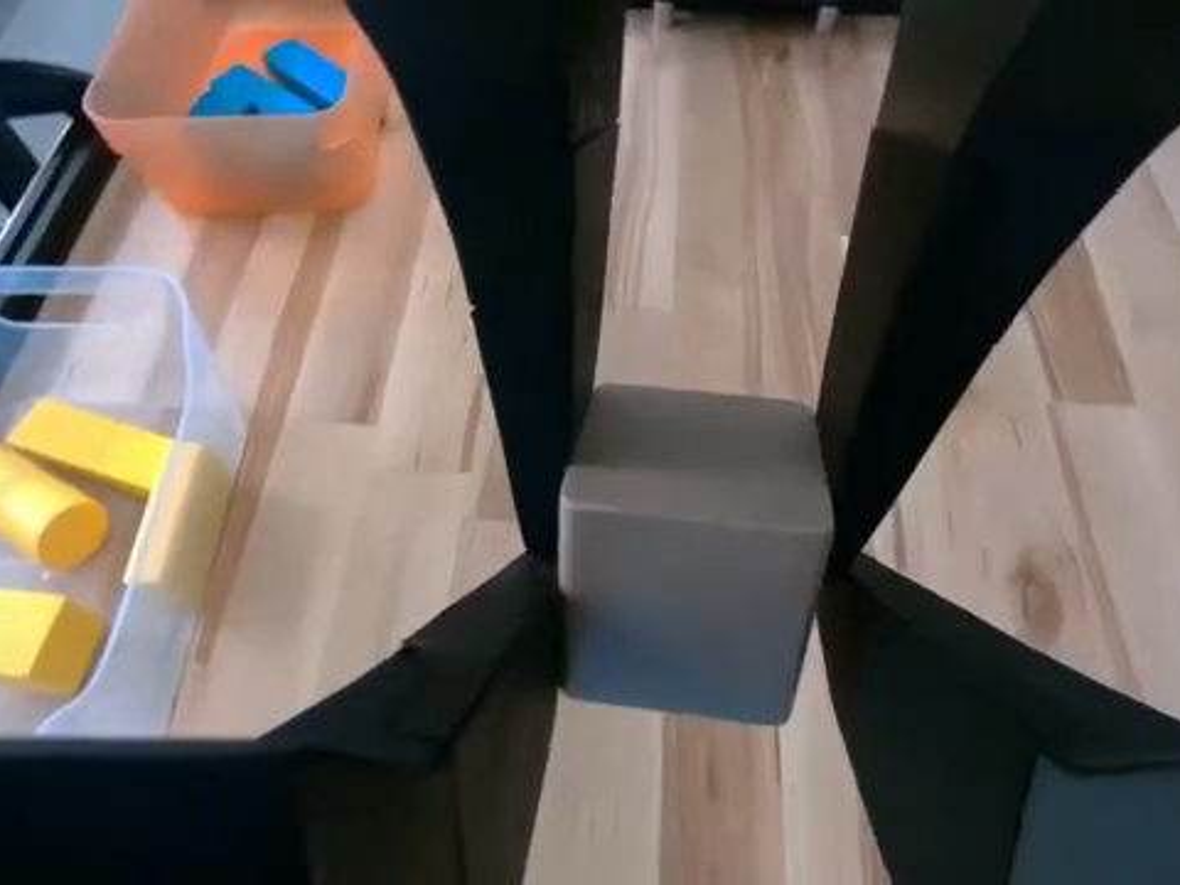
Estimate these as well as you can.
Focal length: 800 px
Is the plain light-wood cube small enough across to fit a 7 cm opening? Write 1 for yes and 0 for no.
1

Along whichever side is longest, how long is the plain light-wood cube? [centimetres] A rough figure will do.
4 cm

